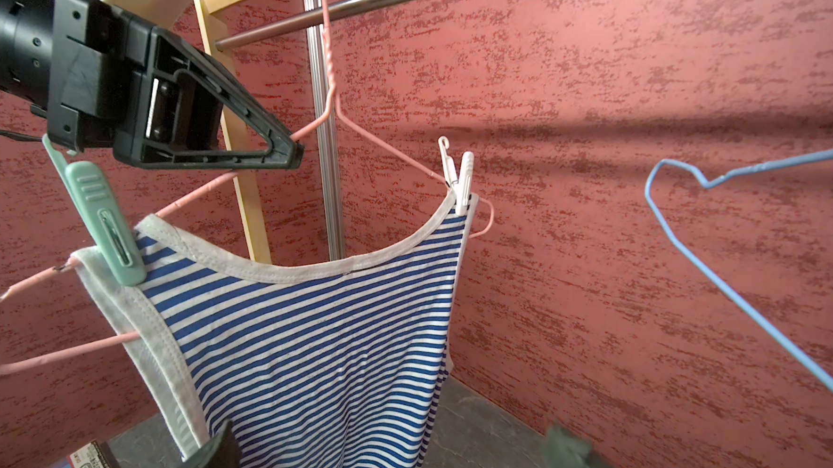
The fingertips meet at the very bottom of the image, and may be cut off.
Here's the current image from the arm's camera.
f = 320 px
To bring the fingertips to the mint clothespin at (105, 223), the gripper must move 146 mm left, 35 mm up and 91 mm forward.
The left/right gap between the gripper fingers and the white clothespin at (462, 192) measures 72 mm right.
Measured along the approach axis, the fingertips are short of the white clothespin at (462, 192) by 254 mm.
